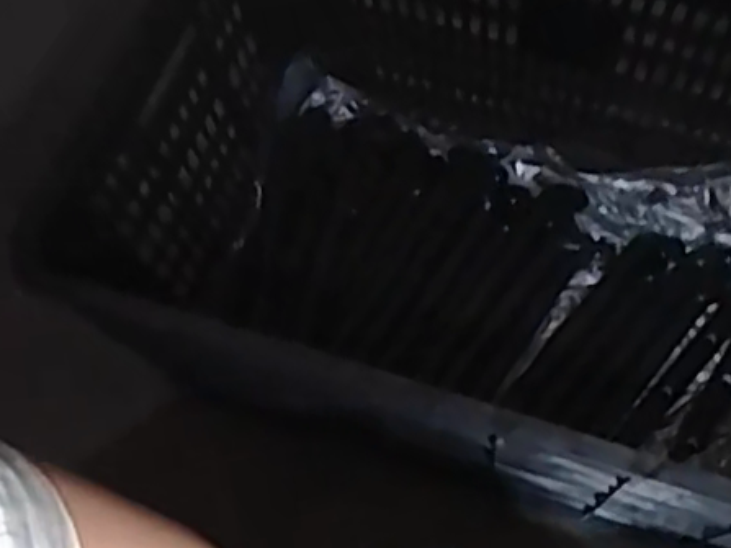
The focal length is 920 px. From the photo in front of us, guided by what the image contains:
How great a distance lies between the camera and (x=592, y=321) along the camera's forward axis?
2.646ft

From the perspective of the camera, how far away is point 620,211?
0.838m

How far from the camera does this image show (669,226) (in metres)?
0.833

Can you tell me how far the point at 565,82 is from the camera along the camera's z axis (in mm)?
803

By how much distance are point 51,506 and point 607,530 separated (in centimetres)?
58.9

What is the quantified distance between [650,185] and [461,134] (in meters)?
0.197

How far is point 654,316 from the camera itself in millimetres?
800

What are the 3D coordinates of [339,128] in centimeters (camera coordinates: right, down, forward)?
(-2.4, -14.3, 90.3)

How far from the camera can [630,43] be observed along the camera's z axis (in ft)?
2.295

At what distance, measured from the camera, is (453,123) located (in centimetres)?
90.1

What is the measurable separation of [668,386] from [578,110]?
0.266m

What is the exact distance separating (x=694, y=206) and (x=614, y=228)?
7.8 centimetres

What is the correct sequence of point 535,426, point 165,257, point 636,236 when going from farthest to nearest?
point 636,236
point 165,257
point 535,426

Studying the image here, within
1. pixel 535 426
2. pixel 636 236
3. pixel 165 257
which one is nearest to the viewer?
pixel 535 426

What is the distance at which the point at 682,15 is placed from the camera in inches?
24.85

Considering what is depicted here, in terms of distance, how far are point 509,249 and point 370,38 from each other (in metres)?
0.251

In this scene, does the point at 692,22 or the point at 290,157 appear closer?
the point at 692,22

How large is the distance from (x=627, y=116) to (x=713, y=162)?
9.2 cm

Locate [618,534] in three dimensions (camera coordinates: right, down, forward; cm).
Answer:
(21.2, 21.7, 76.4)

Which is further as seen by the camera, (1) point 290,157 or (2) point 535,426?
(1) point 290,157

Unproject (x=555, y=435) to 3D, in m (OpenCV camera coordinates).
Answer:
(0.107, 0.091, 0.516)

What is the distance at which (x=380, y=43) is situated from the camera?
0.884 metres

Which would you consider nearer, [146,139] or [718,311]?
[146,139]
